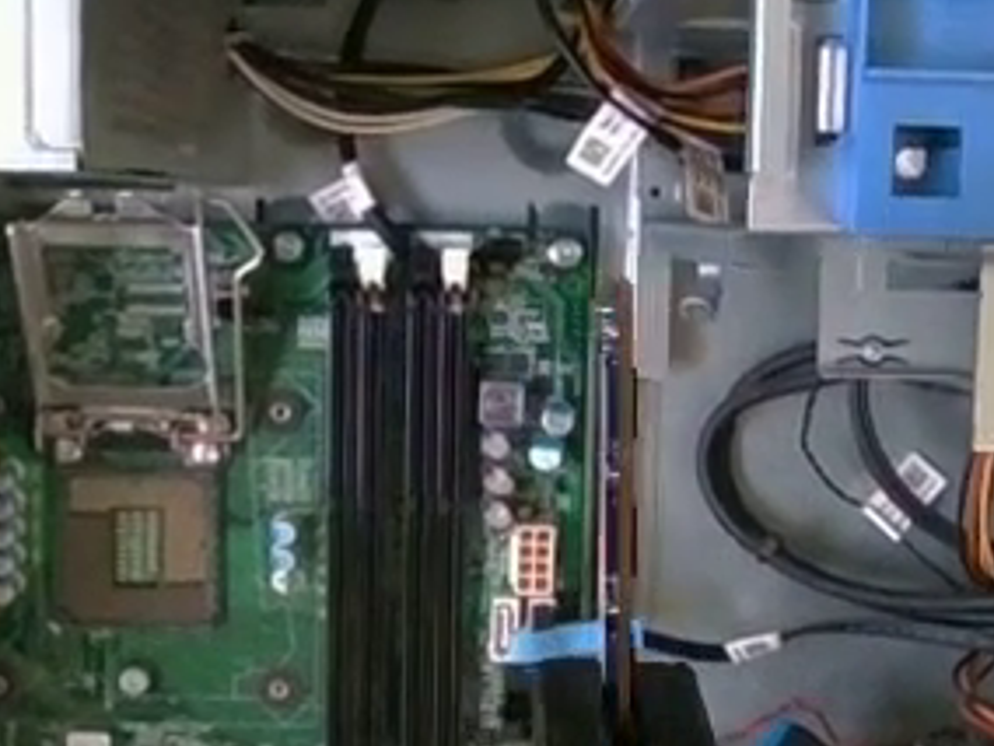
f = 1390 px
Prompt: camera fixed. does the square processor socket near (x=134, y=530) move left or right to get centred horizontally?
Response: Right.

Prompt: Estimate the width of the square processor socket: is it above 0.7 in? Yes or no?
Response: Yes.

